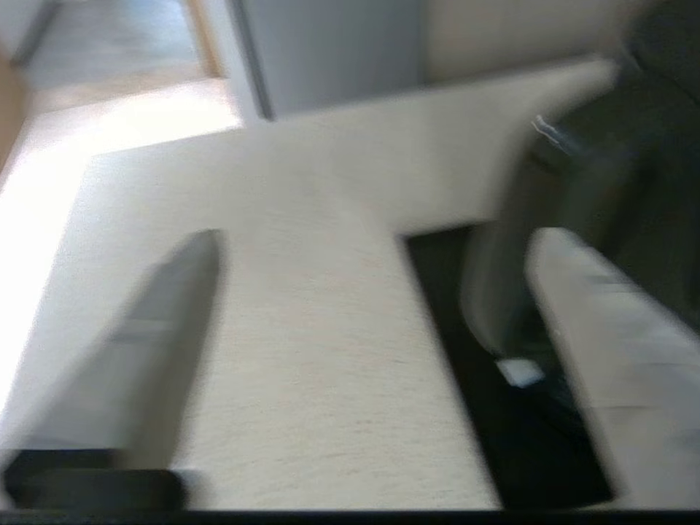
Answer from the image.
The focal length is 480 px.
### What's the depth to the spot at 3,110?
About 224.3 centimetres

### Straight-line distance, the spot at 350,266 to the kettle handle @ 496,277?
About 24.1 centimetres

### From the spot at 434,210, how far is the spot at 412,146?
About 11.1 centimetres

